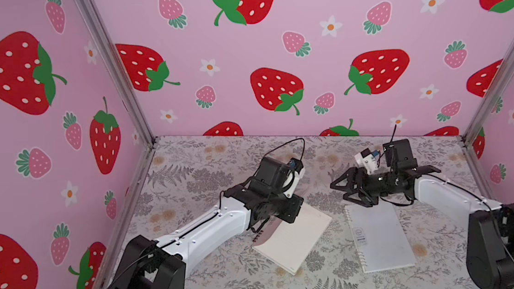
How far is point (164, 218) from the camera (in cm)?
102.7
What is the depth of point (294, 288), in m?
0.887
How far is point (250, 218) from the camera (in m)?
0.625
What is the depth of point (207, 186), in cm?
109.8
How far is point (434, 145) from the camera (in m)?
1.217
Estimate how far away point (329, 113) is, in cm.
119.4
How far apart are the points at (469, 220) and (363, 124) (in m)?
0.747
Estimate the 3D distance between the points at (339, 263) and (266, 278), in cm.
20.5
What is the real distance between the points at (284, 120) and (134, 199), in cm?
57.3
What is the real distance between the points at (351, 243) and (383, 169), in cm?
31.1
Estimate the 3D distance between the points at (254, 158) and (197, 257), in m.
0.688
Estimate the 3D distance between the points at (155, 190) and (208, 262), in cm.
32.6
